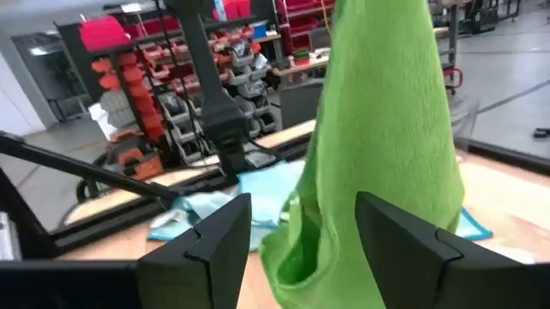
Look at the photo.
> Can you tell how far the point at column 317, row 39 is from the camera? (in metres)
That's 2.945 m.
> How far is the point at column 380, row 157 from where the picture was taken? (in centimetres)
12.9 cm or so.
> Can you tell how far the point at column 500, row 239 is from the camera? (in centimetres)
Somewhere near 32.2 cm.
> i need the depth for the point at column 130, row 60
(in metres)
Close to 2.187 m.
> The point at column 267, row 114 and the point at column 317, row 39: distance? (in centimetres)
They're about 116.8 cm apart.
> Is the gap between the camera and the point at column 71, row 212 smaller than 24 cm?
No.
